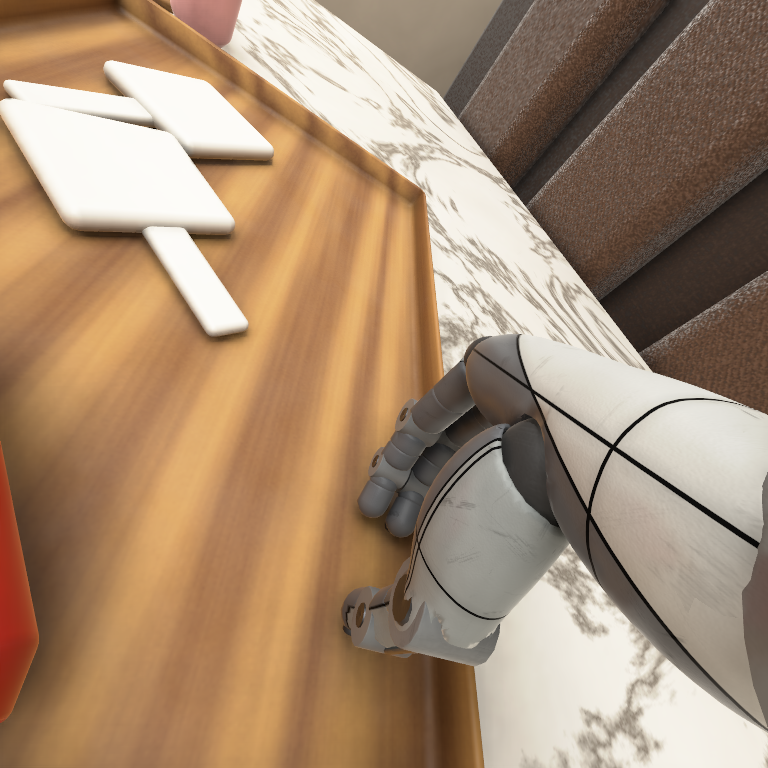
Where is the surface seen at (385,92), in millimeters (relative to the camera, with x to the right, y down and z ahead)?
(3, -603, 792)

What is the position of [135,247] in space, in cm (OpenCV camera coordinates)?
(-13.4, -7.4, 20.7)

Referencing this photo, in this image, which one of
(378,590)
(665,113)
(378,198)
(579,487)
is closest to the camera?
(579,487)

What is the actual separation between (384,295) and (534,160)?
3.255ft

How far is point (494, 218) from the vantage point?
68.5 cm

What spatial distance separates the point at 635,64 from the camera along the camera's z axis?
871mm

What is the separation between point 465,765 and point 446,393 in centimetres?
13.0

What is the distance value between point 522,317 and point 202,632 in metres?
0.451

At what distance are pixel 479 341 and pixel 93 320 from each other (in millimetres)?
168

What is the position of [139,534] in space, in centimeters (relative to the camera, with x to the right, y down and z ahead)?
(-8.6, 5.3, 13.5)

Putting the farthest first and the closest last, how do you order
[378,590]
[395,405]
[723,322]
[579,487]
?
[723,322], [395,405], [378,590], [579,487]

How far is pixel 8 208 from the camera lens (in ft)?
0.589

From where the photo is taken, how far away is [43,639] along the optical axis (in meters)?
0.109

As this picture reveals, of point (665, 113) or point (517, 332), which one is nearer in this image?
point (517, 332)

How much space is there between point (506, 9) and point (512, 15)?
0.046m

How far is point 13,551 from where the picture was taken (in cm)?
8.8

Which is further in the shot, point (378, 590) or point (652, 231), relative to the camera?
point (652, 231)

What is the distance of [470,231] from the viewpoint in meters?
0.564

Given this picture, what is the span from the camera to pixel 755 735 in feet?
0.859

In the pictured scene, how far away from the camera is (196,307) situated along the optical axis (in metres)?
0.198

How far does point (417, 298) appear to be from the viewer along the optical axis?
13.36 inches

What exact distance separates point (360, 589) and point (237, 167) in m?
0.319
